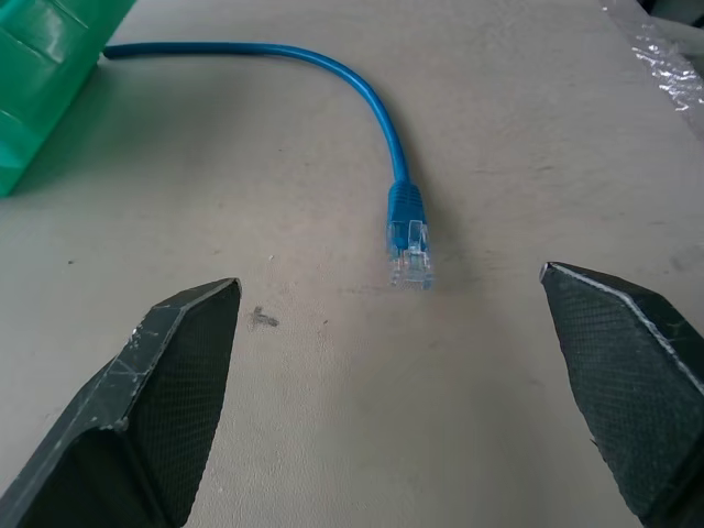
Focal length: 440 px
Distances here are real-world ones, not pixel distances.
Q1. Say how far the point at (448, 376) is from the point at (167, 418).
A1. It comes to 67 mm.

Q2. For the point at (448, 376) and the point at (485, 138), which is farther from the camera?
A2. The point at (485, 138), I'd say.

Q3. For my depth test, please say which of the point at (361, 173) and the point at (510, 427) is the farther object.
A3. The more distant is the point at (361, 173).

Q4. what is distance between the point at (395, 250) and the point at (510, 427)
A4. My estimate is 57 mm.

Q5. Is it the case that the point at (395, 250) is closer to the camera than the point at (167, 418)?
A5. no

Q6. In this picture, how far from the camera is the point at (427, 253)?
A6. Somewhere near 129 mm.

